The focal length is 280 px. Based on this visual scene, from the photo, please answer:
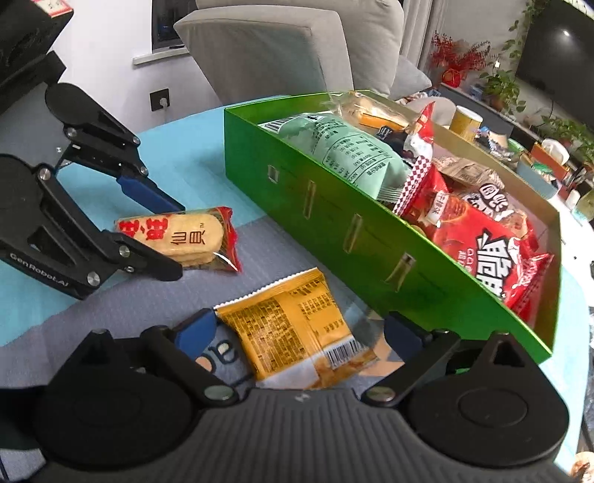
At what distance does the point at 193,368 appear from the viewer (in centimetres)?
6.4

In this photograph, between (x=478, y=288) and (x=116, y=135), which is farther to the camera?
(x=116, y=135)

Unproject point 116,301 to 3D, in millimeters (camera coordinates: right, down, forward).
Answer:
(-121, 36, 150)

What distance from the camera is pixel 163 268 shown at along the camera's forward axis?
154 millimetres

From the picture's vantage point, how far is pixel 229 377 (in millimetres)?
133

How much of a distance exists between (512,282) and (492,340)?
7.9 cm

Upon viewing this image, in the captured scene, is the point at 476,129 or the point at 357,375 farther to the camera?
the point at 476,129

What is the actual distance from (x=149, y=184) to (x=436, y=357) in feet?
0.61

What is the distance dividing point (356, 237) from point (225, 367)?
10.3 cm

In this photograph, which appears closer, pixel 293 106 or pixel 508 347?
pixel 508 347

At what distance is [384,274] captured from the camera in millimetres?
152

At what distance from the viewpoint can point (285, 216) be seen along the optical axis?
20.3 centimetres

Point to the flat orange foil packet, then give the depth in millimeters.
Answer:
[293,327], 141 millimeters

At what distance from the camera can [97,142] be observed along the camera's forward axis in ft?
0.42

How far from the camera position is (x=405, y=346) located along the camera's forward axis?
0.330ft

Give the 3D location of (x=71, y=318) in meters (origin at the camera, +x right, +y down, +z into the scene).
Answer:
(-0.153, 0.048, 0.133)

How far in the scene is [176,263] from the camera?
0.525ft

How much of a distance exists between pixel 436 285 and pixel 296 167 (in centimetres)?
10.8
